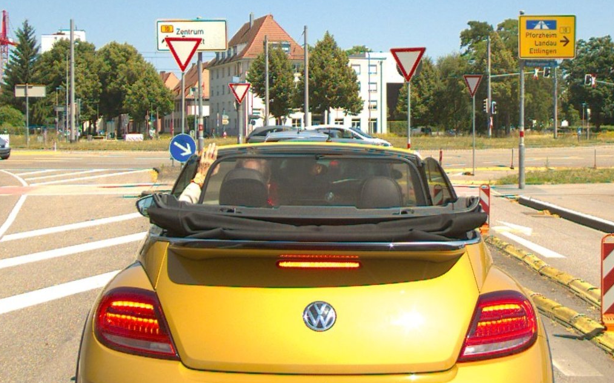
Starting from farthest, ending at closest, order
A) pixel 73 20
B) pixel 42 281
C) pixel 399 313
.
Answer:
pixel 73 20 > pixel 42 281 > pixel 399 313

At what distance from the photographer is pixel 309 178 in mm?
4624

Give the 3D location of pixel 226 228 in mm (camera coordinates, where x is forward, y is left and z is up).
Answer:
(3649, 299, -130)

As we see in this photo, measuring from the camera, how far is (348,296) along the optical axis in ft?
11.0

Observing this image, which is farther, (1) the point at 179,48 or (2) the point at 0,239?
(1) the point at 179,48

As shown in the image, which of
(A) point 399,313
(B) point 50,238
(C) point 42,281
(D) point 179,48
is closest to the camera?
(A) point 399,313

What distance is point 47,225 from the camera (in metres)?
16.2

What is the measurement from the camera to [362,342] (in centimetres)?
324

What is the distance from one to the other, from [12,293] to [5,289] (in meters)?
0.22

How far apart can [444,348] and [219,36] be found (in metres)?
22.7

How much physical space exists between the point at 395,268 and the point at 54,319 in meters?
5.15

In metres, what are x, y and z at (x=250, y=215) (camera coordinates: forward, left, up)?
(3.75, 0.21, -0.09)

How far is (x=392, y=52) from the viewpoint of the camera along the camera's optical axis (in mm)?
21540

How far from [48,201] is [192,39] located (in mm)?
4799

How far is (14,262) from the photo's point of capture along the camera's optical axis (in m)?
11.7

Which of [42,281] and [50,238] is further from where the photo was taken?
[50,238]

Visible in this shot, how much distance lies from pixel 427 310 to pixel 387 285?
0.16 meters

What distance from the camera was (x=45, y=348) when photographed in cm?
695

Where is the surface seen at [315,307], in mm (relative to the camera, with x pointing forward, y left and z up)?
(3323, -27, -373)

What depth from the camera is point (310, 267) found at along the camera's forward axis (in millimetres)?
3518

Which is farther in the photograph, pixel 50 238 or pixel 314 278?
pixel 50 238

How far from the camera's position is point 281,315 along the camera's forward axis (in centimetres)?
332

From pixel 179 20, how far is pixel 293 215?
870 inches
